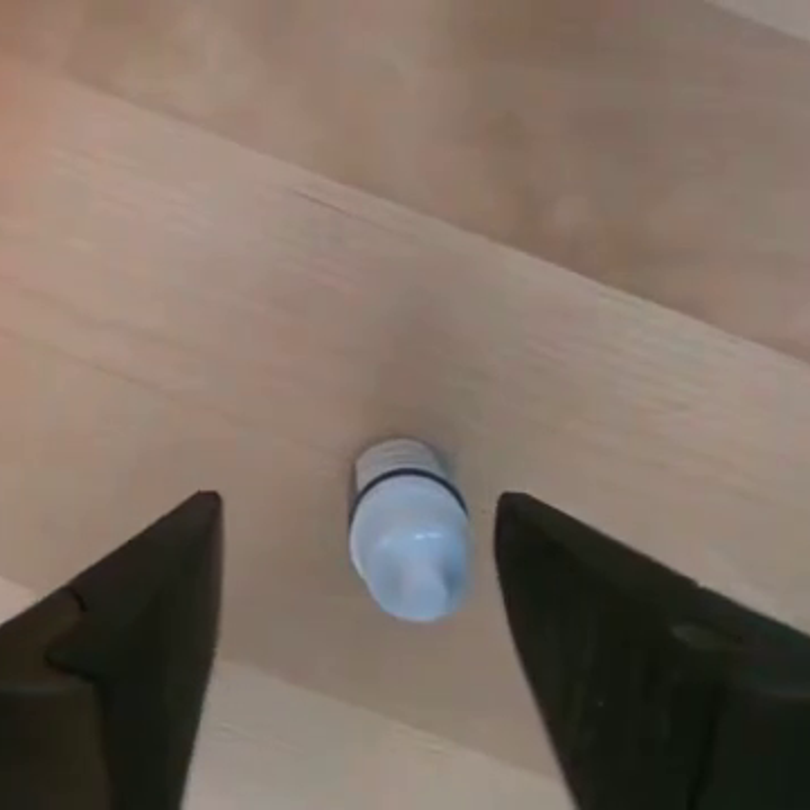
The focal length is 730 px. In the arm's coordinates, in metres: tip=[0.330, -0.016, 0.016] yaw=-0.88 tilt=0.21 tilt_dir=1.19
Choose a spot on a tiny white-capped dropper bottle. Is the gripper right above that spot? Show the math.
Tiny white-capped dropper bottle: pixel (406, 534)
Spot straight below the gripper: (377, 529)
Offset right in the picture ≈ 0.004 m
Offset up in the picture ≈ 0.002 m
Picture right, in the arm's axes = (cos(yaw), sin(yaw)) = (cos(-0.88), sin(-0.88)) = (0.637, -0.771)
Picture up, in the arm's axes = (-sin(yaw), cos(yaw)) = (0.771, 0.637)
Move = offset right × picture right + offset up × picture up = 0.004 × (0.637, -0.771) + 0.002 × (0.771, 0.637) = (0.004, -0.002) m
New position = tip + move = (0.330, -0.016) + (0.004, -0.002) = (0.334, -0.018) m
Length of the move = √(0.004² + (-0.002)²) = 0.004 m
Lined up (within 0.02 m)? 0.004 < 0.02, so yes
